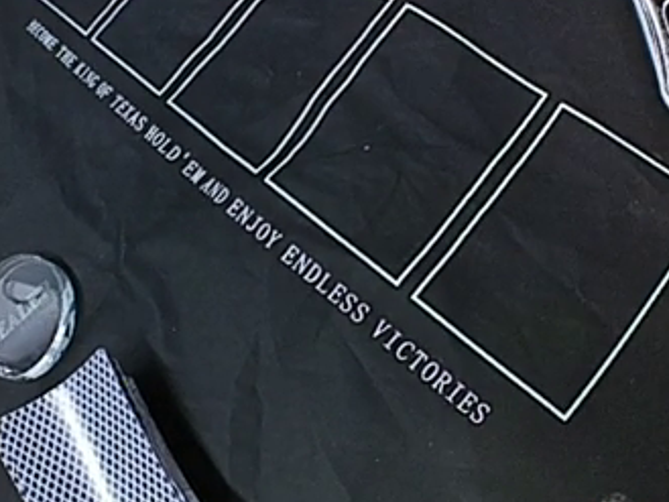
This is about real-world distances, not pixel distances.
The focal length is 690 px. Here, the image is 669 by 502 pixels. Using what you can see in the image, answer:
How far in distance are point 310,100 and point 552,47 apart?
0.103 meters

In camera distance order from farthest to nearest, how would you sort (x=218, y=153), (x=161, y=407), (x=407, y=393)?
(x=218, y=153) → (x=161, y=407) → (x=407, y=393)

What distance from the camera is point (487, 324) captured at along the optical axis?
238 mm

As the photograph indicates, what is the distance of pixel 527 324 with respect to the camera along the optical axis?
0.233 meters

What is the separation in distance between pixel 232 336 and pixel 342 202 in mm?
67

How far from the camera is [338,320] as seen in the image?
0.833 ft

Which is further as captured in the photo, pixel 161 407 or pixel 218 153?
pixel 218 153

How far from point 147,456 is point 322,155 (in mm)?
135

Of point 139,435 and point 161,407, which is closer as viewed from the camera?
point 139,435

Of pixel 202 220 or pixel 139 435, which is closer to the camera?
pixel 139 435

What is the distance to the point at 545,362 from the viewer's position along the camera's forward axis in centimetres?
22.7

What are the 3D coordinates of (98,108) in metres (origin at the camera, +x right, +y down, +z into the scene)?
(-0.117, -0.070, 0.326)

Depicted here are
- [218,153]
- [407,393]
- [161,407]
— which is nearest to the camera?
[407,393]

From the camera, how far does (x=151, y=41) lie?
0.330 meters

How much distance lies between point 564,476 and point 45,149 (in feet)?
0.922

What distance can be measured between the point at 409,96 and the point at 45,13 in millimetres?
234

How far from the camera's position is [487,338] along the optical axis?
236 millimetres

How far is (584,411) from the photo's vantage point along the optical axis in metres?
0.218

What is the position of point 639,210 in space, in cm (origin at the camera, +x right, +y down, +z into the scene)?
(10.9, -1.3, 23.2)

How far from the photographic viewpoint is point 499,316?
237mm

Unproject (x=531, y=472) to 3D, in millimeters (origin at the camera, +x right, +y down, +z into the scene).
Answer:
(66, 74, 218)

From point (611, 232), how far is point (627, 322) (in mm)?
32

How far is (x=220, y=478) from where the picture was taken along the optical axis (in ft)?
0.818
